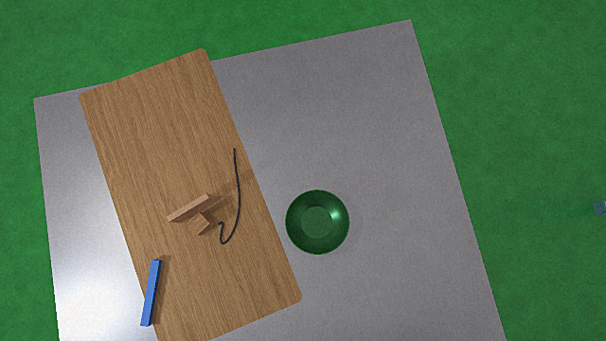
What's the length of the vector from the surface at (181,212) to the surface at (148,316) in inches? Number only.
9.7
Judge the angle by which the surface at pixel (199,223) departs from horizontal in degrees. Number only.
1
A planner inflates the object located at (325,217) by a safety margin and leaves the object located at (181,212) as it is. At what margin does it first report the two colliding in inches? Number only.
6.6
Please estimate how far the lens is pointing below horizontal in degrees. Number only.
80
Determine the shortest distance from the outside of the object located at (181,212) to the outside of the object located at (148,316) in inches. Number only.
3.6
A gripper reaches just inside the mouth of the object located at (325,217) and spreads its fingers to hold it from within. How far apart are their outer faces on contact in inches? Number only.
5.5
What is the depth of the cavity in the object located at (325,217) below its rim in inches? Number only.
1.6
